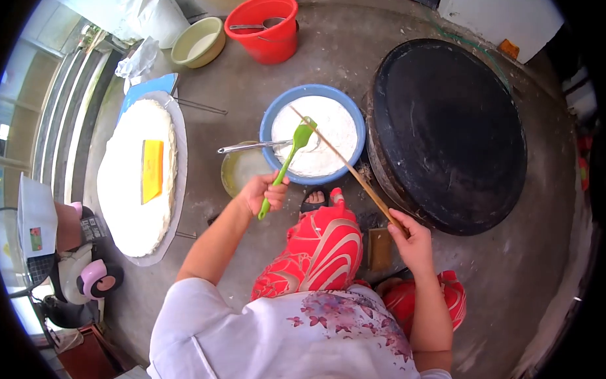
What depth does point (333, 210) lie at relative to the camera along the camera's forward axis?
35.6cm

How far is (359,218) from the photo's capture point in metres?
0.683

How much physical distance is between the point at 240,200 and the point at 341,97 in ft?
1.524

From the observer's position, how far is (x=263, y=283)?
16.56 inches

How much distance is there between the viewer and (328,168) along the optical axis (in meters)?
0.667

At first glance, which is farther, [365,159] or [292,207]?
[292,207]

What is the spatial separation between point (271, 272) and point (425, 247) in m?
0.312

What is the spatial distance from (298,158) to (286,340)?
1.872 ft

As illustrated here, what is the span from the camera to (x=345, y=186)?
753mm

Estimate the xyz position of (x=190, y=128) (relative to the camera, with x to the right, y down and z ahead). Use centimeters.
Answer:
(-54.9, -29.4, 84.9)

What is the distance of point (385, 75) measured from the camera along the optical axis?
0.444 m

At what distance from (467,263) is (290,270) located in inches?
33.88

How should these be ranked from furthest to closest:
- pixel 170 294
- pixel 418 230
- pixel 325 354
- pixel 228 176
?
pixel 228 176 → pixel 418 230 → pixel 170 294 → pixel 325 354

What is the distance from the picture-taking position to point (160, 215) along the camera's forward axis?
0.428 meters

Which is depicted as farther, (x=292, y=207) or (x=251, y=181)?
(x=292, y=207)

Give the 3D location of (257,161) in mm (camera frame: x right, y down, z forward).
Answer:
(-175, -109, 764)

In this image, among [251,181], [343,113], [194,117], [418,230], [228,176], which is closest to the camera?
[418,230]

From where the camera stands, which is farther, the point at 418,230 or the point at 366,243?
the point at 366,243

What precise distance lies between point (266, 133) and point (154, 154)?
14.81 inches

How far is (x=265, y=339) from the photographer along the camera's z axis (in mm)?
172

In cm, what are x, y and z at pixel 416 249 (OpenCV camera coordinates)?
(20.0, 10.8, 30.7)

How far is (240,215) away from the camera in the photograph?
0.400 meters

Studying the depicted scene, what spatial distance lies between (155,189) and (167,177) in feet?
0.185
